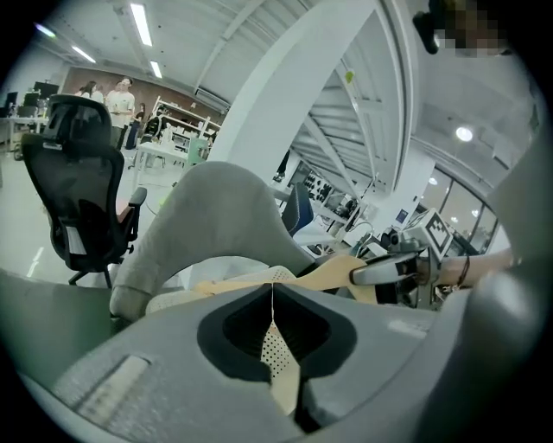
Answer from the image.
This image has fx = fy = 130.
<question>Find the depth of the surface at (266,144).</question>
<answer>42.3 cm.</answer>
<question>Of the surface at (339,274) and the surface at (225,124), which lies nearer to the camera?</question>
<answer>The surface at (339,274).</answer>
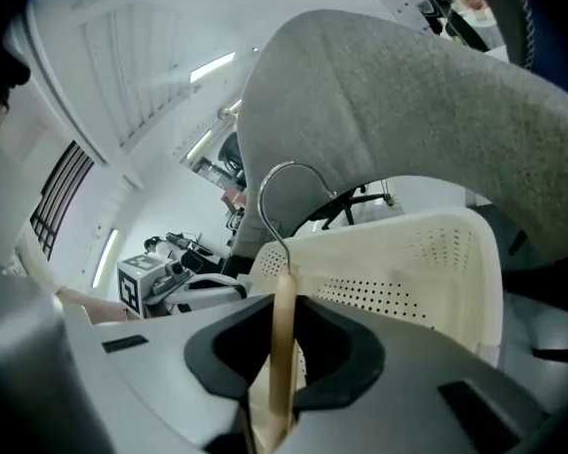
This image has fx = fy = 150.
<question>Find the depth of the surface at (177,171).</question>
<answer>309.7 cm.</answer>
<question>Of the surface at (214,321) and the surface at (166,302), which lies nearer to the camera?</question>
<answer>The surface at (214,321).</answer>
